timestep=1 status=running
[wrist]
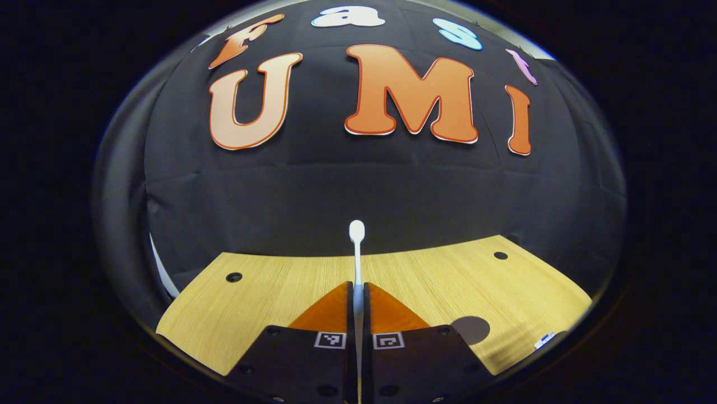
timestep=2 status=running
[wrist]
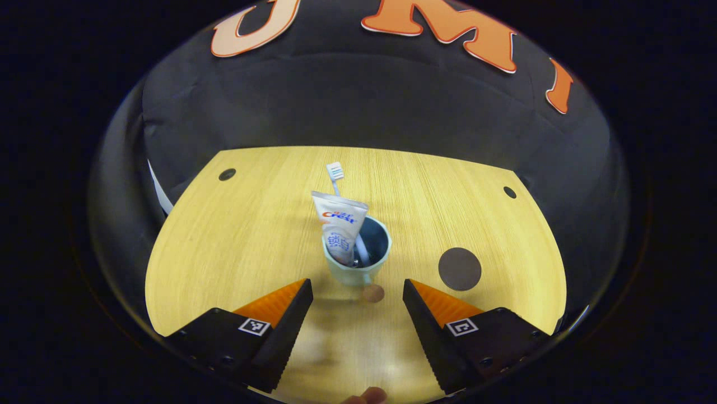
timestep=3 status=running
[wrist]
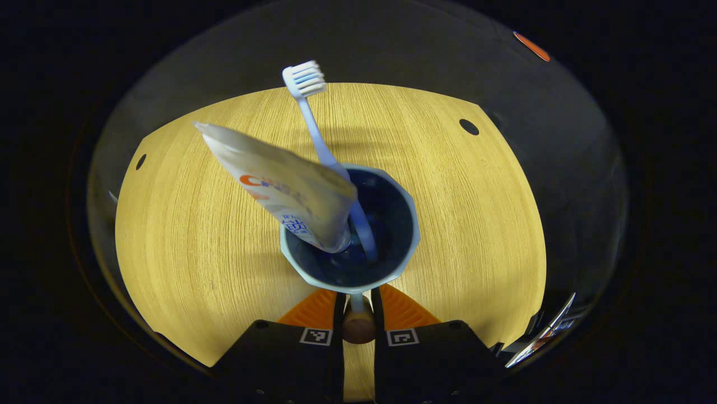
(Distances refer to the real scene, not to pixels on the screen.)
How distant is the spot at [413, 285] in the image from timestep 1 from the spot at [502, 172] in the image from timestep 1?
21.2 in
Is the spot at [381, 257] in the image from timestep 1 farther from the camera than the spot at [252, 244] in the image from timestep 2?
Yep
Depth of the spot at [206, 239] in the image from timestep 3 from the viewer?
6.2 in
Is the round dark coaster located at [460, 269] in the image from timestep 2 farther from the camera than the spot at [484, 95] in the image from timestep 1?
Nope
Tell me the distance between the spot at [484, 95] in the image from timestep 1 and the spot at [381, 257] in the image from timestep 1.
28.0 in
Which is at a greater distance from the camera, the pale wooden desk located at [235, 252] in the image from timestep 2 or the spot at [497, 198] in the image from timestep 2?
The spot at [497, 198] in the image from timestep 2
